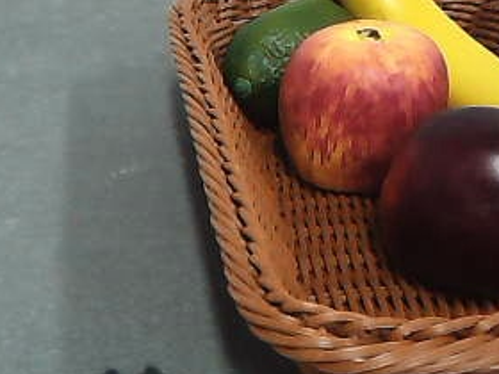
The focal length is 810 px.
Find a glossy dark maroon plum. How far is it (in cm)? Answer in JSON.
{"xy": [476, 196], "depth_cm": 26.4}
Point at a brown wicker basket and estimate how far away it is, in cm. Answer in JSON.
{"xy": [334, 287], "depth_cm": 30.3}
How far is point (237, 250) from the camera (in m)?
0.24
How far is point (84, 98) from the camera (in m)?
0.48
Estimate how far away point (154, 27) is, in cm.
57.0
